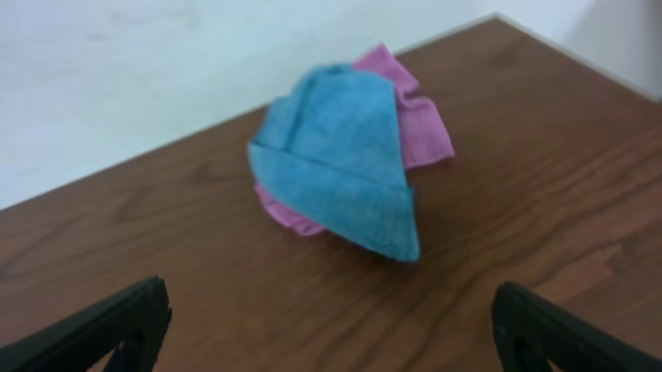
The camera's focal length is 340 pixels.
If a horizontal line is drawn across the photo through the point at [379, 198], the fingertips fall below it.
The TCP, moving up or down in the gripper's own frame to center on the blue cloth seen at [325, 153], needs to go 34mm down.
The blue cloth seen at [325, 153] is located 231mm from the end effector's fingertips.
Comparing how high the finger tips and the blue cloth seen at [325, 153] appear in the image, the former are lower.
